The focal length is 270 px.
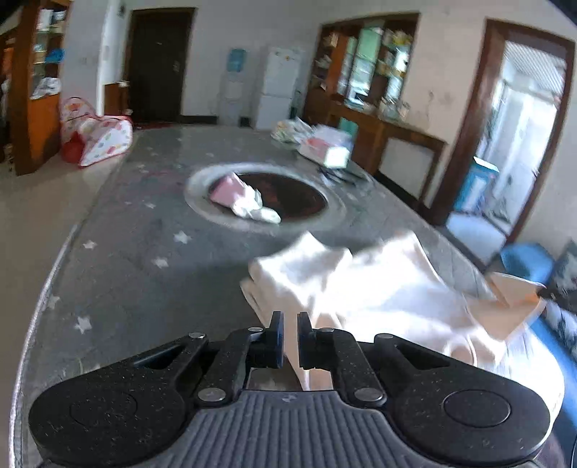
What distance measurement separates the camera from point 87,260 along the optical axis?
27.2cm

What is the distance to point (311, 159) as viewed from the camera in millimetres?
736

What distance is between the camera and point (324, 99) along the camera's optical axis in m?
3.648

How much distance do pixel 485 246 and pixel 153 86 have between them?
16.177ft

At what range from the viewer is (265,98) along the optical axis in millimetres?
3475

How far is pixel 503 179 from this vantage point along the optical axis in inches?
111.78

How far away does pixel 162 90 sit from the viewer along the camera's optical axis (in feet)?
10.802

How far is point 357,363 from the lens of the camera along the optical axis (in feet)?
0.235

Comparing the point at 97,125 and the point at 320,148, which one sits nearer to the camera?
the point at 320,148

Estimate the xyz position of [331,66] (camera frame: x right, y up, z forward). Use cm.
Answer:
(63.8, 282.8, 332.2)

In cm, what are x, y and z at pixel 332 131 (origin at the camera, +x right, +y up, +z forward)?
(12.6, 35.6, 72.6)

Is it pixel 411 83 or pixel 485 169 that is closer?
pixel 411 83

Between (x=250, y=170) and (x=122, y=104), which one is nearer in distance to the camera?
(x=250, y=170)

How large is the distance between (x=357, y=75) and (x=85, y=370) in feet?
14.664

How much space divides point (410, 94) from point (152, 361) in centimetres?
280.7

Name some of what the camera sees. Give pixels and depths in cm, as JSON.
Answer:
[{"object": "grey star-patterned tabletop", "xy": [137, 259], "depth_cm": 29.5}, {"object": "cream garment", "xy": [379, 288], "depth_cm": 31.3}, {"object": "round dark inset", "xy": [289, 194], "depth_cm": 52.6}, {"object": "tissue box", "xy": [326, 148], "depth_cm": 68.1}]

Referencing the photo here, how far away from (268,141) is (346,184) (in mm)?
352

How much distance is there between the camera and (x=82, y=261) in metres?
0.268
